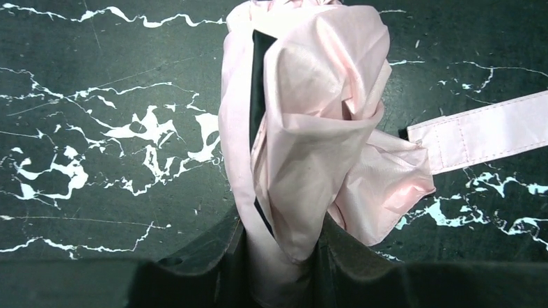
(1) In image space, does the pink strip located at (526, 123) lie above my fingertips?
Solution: Yes.
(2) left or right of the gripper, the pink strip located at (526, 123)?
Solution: Right, no doubt.
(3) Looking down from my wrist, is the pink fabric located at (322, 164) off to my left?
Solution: No
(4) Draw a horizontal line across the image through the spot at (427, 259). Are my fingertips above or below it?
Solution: In the image, the fingertips are above the spot at (427, 259).
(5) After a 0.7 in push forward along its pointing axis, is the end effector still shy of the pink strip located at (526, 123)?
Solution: Yes
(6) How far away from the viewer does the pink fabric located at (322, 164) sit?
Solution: Close to 3.8 in.
